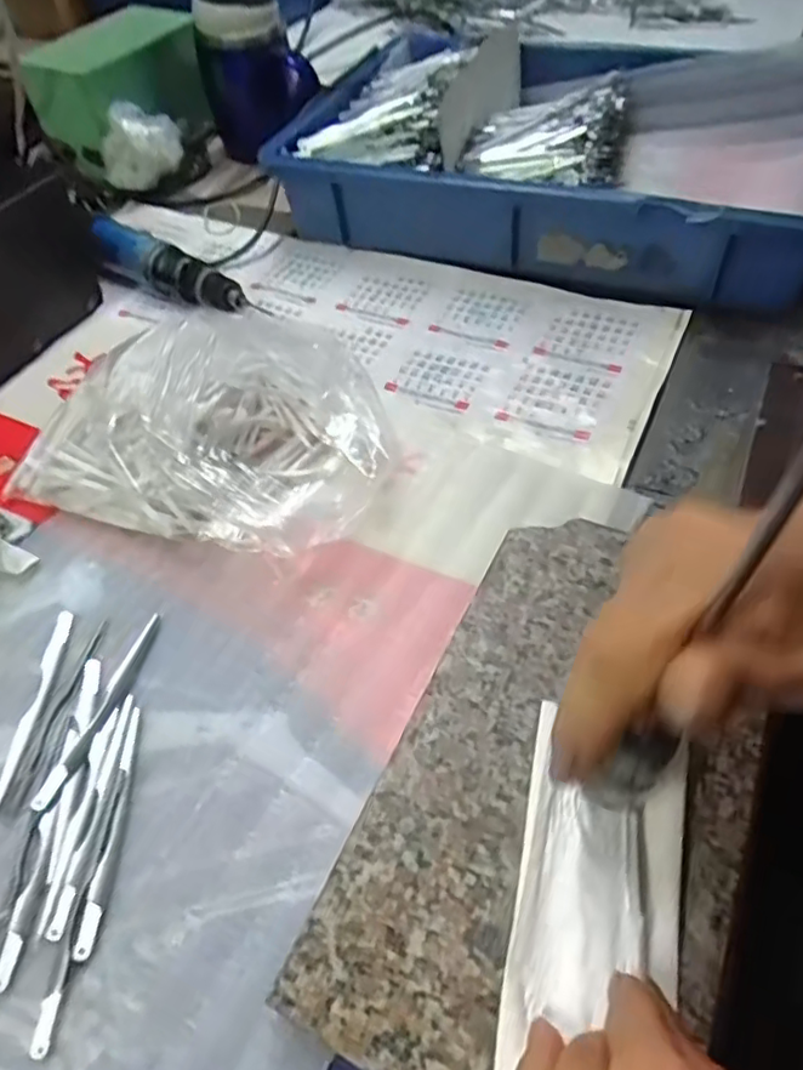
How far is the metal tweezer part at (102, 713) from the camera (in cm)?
33.1
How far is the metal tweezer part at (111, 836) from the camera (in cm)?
29.8
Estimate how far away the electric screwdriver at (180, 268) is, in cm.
54.8
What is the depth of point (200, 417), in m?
0.362
